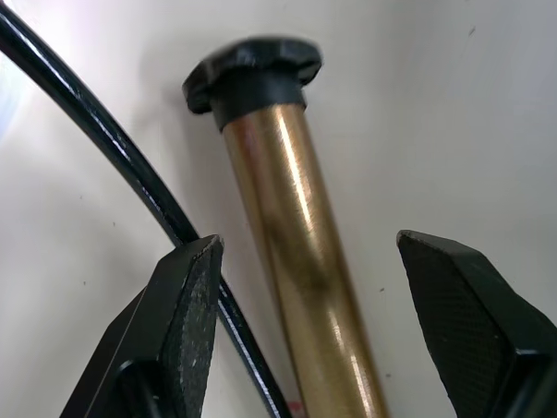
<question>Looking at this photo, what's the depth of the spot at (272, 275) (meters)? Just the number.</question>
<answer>0.12</answer>
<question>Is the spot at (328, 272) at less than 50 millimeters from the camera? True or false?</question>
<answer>false</answer>
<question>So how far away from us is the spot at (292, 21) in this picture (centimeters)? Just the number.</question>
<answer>14</answer>
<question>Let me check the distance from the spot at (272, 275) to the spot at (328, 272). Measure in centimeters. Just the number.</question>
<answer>2</answer>
